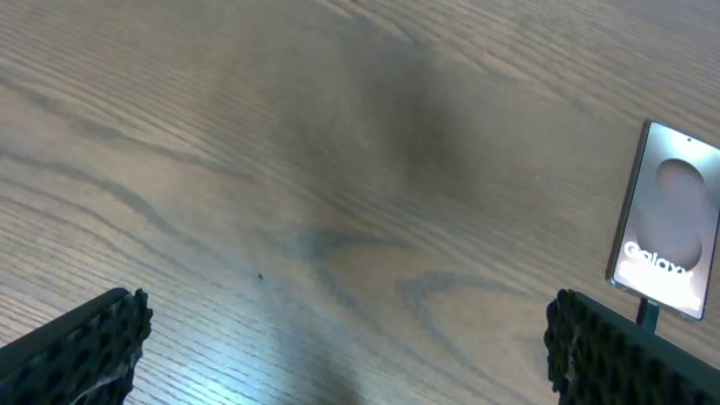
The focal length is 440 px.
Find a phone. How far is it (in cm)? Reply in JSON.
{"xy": [660, 263], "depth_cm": 37.1}
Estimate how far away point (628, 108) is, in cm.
42.1
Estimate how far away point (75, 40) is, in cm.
39.3
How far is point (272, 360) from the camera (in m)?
0.323
